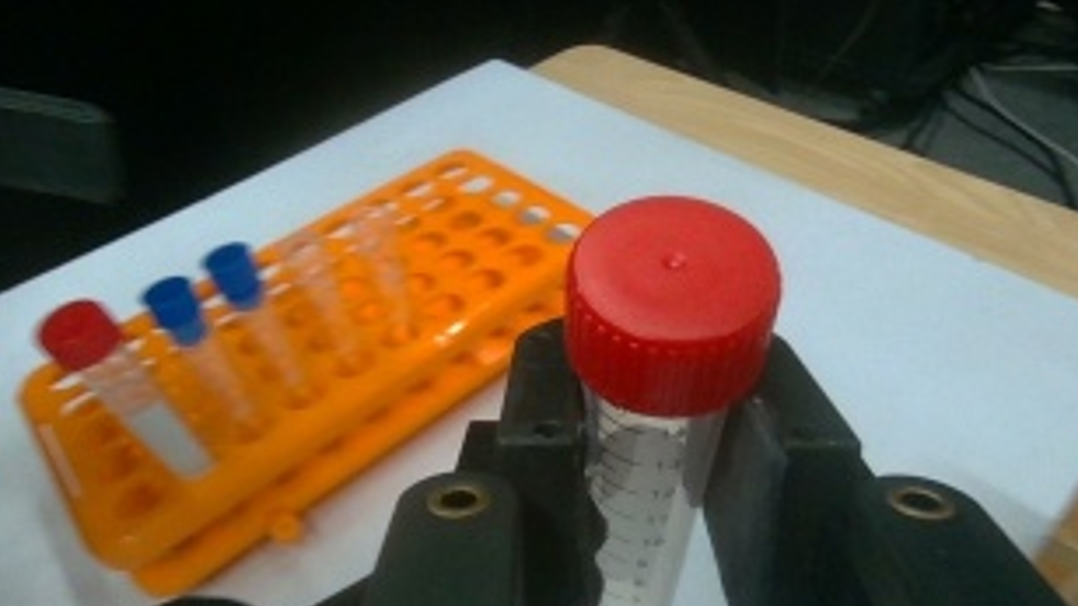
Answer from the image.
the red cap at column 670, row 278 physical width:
2.0 centimeters
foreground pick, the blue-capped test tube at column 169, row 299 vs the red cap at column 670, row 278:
the red cap
